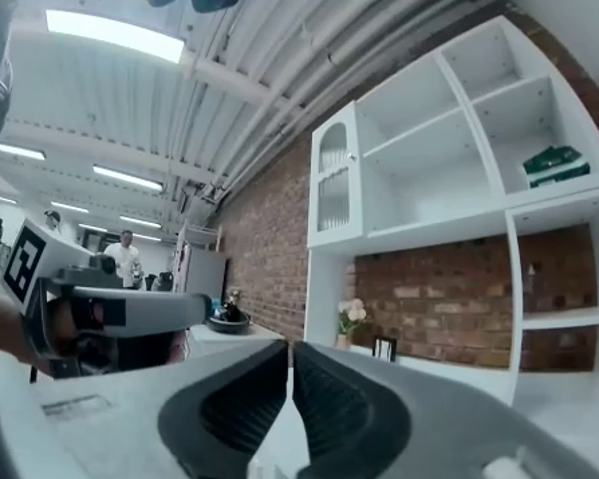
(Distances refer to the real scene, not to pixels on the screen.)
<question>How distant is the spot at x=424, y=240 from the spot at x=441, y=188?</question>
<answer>I'd say 0.24 metres.</answer>
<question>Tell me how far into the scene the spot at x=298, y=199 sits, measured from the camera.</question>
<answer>Approximately 1.68 metres.</answer>
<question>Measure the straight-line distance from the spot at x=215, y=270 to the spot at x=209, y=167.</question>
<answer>Best guess: 1.77 metres.</answer>
